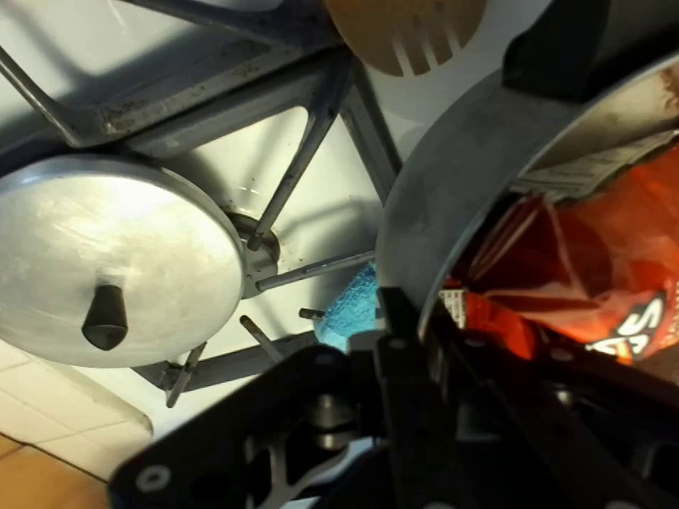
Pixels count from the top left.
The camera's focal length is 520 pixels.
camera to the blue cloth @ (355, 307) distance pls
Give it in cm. 30.9 cm
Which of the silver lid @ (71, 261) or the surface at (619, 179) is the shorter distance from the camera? the surface at (619, 179)
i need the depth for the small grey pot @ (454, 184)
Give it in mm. 142 mm
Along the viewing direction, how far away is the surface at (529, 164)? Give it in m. 0.121 m
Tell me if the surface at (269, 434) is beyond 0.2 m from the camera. no
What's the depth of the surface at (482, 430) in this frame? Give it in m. 0.108 m
